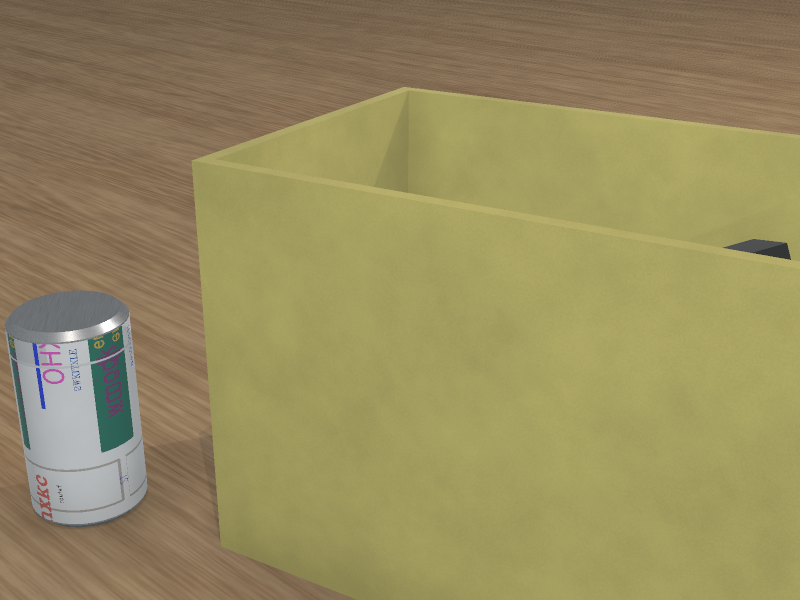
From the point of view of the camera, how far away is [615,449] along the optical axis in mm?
440

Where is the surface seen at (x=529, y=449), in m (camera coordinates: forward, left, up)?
(0.462, -0.056, -0.065)

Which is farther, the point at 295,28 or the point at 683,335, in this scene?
the point at 295,28

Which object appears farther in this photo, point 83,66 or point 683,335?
point 83,66

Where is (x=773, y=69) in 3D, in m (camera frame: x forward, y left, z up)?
(1.889, -0.661, 0.408)

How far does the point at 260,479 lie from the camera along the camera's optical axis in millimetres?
556

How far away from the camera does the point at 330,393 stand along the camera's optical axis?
1.675 feet

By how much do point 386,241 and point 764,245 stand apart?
0.19 metres

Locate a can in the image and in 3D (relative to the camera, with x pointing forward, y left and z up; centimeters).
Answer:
(78, 406), at (57.5, 17.3, -5.7)

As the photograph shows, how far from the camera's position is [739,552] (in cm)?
42.7

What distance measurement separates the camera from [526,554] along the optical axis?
1.583 ft

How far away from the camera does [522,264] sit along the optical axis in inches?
17.05

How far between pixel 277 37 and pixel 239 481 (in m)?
1.76

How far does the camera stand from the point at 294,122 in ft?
4.97

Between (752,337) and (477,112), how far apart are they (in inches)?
11.25

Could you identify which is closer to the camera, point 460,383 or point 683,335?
point 683,335

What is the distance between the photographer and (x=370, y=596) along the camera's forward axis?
54.4cm

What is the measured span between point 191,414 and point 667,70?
1.39 meters
